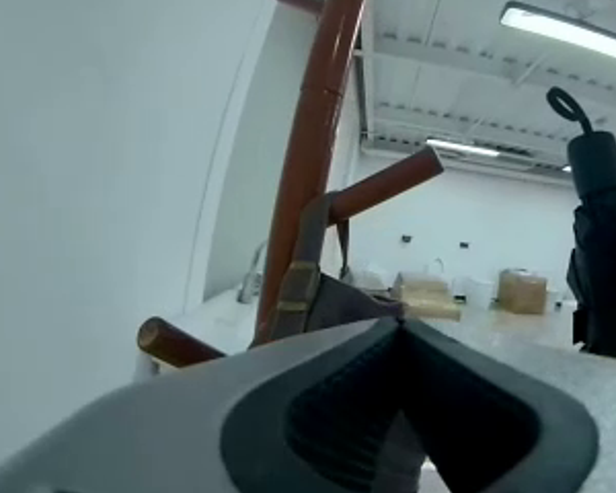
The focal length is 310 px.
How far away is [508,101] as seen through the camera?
2.814 m

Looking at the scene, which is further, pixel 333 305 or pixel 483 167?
pixel 483 167

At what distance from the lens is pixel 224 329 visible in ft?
3.056

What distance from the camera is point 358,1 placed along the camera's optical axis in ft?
0.624

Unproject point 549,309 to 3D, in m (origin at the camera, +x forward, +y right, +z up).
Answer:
(4.431, 4.058, -1.329)

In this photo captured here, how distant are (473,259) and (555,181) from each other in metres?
1.916

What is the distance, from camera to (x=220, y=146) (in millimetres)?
904

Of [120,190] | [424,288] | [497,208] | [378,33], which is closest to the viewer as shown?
[120,190]

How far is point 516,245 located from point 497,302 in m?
1.249

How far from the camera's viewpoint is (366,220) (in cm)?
494.3

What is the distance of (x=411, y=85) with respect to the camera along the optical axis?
10.234 feet

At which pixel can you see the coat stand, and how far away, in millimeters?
(327,114), 199 millimeters

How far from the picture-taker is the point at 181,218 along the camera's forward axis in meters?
0.814

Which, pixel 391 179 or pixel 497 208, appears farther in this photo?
pixel 497 208

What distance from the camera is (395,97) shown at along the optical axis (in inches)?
140.99

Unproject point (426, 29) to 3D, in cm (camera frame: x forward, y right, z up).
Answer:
(208.2, 93.4, 184.6)

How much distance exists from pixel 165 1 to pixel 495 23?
246.3cm

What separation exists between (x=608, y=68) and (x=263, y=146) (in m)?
3.097
